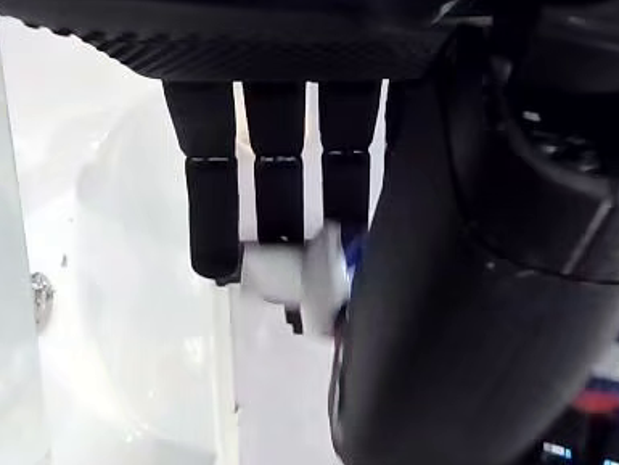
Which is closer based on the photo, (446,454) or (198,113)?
(446,454)

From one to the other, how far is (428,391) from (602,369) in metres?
0.093

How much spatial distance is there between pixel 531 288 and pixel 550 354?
0.013 m

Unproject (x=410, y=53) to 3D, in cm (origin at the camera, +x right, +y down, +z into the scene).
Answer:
(1.4, -2.4, 6.4)

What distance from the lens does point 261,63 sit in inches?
2.88

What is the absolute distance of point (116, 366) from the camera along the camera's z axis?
547mm

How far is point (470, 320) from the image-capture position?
0.211ft

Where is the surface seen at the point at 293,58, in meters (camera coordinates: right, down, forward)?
(-0.002, -0.025, 0.070)

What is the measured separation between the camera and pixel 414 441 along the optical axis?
83 mm

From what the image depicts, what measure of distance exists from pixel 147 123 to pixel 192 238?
43.1 cm

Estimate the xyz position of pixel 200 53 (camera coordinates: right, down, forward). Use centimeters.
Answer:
(-1.6, -2.6, 7.2)

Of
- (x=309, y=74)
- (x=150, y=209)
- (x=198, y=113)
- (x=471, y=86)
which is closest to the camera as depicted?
(x=471, y=86)

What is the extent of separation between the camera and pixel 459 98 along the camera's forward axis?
0.057 metres

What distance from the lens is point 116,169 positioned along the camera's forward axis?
53.7 centimetres

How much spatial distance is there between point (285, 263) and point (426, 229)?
73mm

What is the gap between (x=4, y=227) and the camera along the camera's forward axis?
21.1cm

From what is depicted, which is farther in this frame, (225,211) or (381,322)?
(225,211)

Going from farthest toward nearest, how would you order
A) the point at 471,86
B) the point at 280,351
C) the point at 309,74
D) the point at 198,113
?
the point at 280,351, the point at 198,113, the point at 309,74, the point at 471,86

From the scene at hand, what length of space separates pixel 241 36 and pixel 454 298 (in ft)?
0.140

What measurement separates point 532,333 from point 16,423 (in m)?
0.223

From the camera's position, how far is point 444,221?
0.060 meters

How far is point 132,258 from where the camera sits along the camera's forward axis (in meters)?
0.552

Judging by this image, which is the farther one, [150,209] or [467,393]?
[150,209]
